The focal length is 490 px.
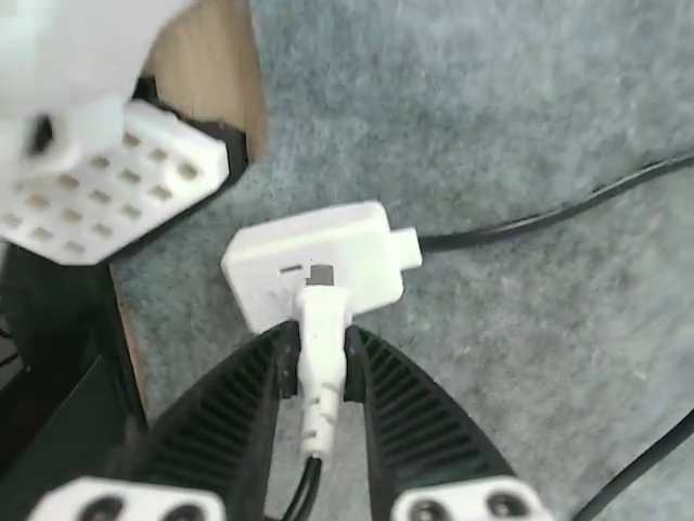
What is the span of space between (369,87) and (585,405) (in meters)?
0.14

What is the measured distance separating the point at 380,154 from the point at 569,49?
0.189 ft

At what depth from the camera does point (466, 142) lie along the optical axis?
14.2 cm

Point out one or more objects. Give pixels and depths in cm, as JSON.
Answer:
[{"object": "boxy white socket", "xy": [326, 262], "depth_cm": 13.7}, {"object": "white moulded plug", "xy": [322, 309], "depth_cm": 12.6}]

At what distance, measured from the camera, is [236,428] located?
9.1 centimetres

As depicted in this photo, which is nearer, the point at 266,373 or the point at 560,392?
the point at 266,373

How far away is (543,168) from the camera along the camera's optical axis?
145mm

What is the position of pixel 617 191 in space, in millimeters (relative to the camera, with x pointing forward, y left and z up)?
(147, -78, 21)

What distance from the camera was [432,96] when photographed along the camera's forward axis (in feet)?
0.45

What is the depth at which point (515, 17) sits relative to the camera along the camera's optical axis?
128mm

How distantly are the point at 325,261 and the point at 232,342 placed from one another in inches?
2.27

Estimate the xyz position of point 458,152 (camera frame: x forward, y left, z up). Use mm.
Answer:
(143, -29, 32)

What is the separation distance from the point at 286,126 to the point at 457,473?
0.10 metres

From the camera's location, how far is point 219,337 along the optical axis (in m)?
0.17

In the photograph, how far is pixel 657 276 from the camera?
0.524ft

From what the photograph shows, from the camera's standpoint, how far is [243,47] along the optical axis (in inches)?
5.34

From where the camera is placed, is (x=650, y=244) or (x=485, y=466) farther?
(x=650, y=244)

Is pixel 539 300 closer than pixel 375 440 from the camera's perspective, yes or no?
No
